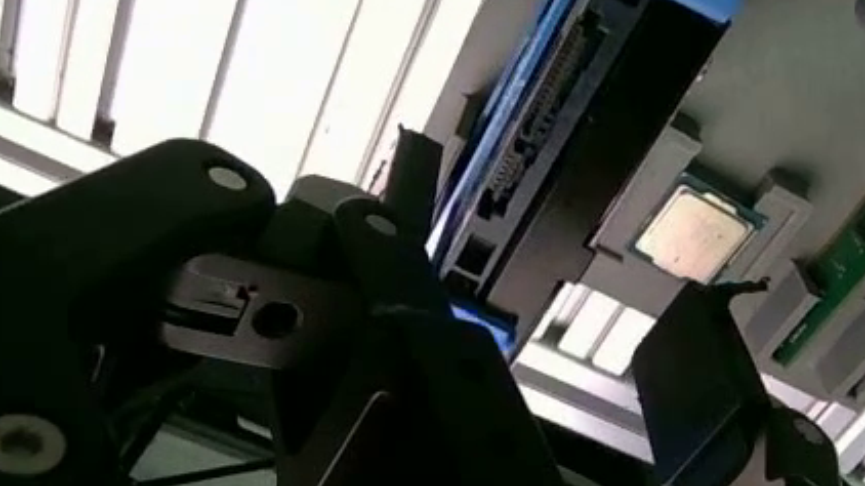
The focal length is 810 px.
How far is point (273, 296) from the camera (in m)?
0.103
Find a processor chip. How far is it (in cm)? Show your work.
Location: (695, 228)
Edges: (667, 271), (722, 200)
Apparent size = √((722 - 667)² + (271 - 200)²) = 90 px
True size ≈ 3.3 cm
Distance from the camera = focal length · true size / apparent size = 810 · 3.3 / 90 = 29.7 cm
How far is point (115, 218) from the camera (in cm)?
8.9
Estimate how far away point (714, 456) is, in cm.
12.6
